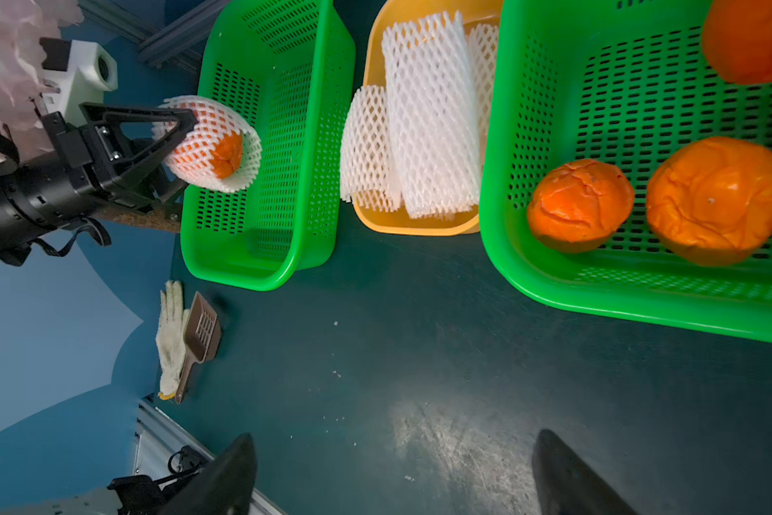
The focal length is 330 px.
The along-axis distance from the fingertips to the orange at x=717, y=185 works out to 143 mm.
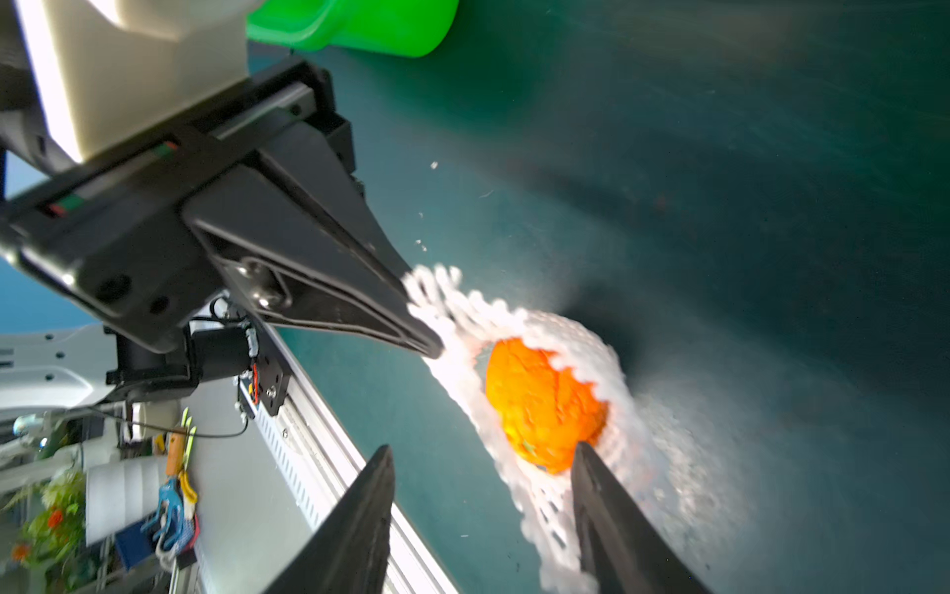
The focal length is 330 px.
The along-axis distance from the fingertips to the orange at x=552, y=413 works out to 33 mm.
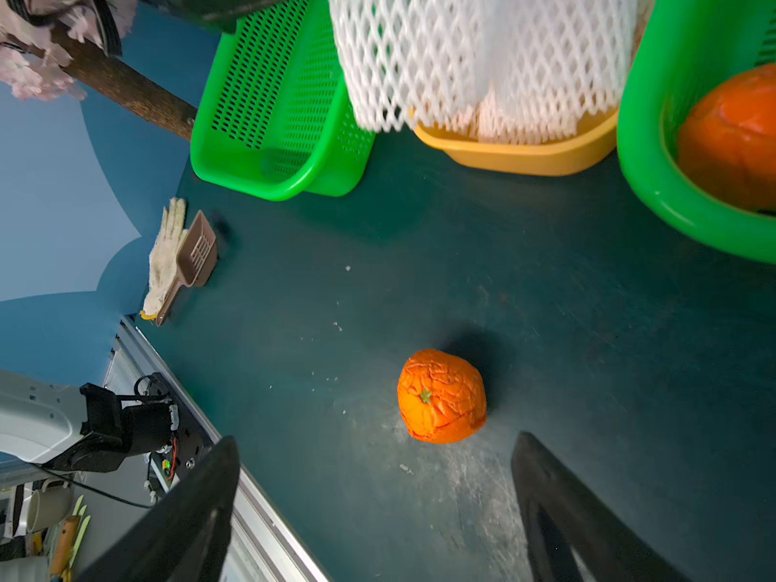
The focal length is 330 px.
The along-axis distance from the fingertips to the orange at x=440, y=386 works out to 103 mm.
